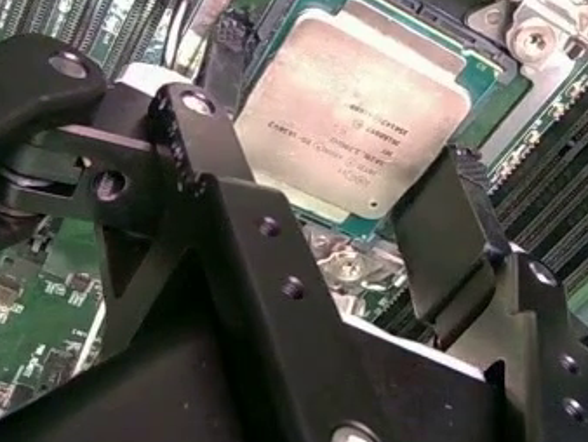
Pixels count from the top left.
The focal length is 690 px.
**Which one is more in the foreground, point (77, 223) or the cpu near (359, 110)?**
The cpu near (359, 110) is in front.

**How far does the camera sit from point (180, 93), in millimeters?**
Looks like 113 millimeters.

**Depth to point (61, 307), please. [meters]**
Close to 0.190 meters.

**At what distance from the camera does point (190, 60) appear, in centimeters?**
That's 14.2 centimeters.

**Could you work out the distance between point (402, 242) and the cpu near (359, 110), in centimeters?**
Roughly 3.1 centimeters.

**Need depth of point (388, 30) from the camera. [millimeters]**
It's roughly 134 millimeters from the lens.

